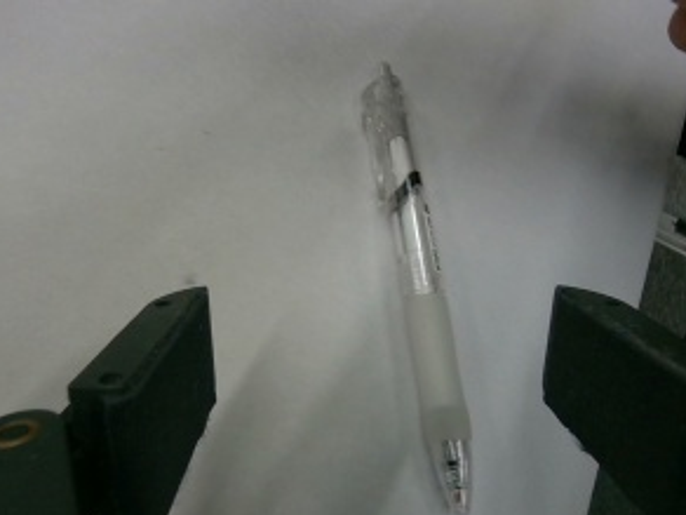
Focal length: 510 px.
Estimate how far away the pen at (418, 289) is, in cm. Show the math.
True span ≈ 1.1 cm
Opposite edges: (404, 293), (441, 285)
Span in pixels = √((441 − 404)² + (293 − 285)²) = 38 px
Depth = focal length × true span / span in pixels = 510 × 1.1 / 38 = 14.8 cm
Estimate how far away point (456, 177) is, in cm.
17.7
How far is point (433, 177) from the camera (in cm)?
17.5
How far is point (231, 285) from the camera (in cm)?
14.1
